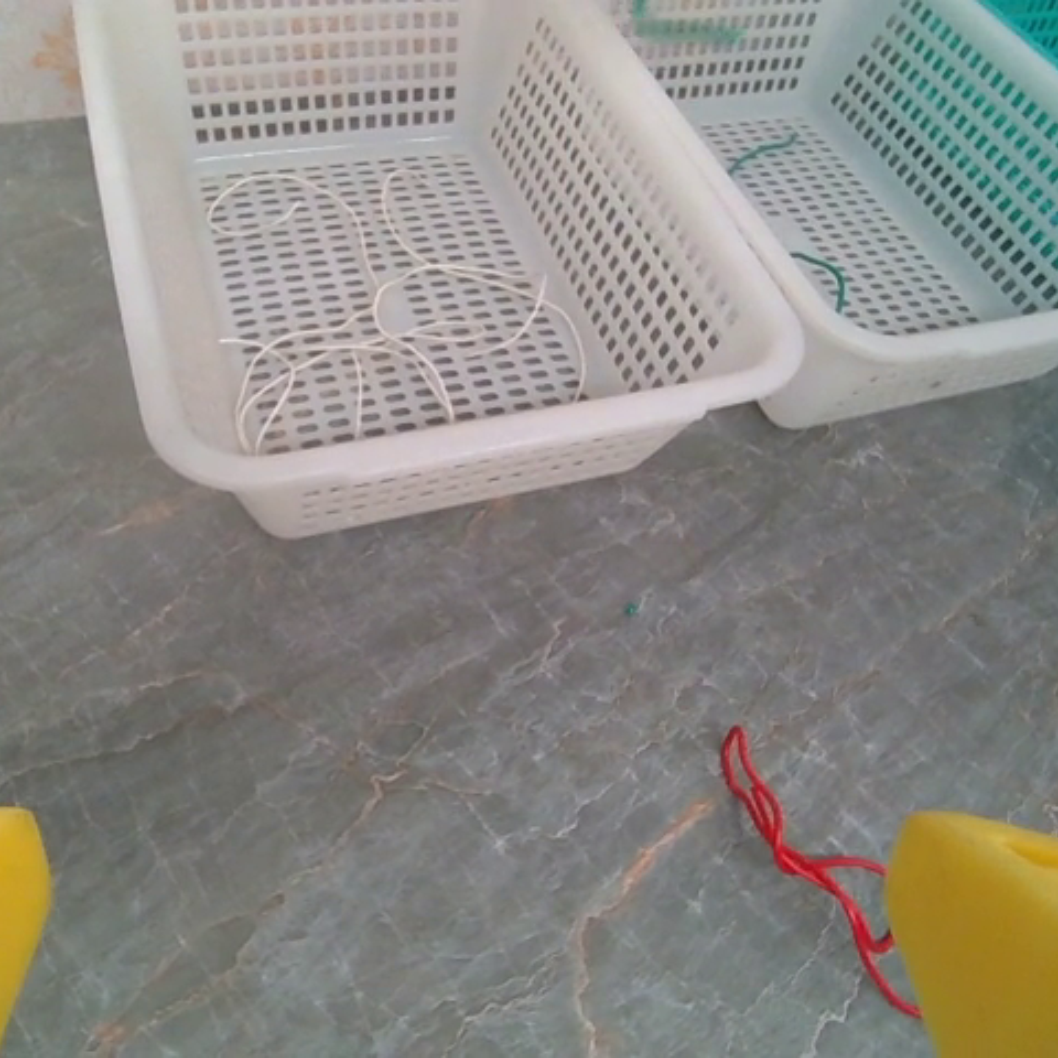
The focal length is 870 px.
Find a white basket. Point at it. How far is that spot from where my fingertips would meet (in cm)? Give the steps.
Where the fingertips would meet: at (465, 851), depth ≈ 9.4 cm
White basket: at (521, 111), depth ≈ 51.6 cm
Forward = object depth − fingertip depth = 51.6 − 9.4 = 42.2 cm
Right of the fingertips ≈ 3.9 cm
Down from the fingertips ≈ -28.6 cm
Distance = √(forward² + right² + down²) = √(42.2² + 3.9² + (-28.6)²) = 51.1 cm
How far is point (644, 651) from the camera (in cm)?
38.9
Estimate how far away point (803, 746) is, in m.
0.373
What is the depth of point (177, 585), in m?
0.379
